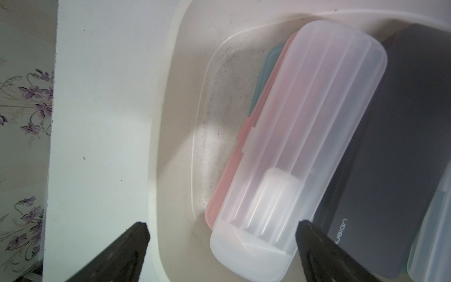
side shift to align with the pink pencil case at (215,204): left by 0.3 inches
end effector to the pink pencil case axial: 2.0 inches
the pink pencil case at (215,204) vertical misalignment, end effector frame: down by 1.4 inches
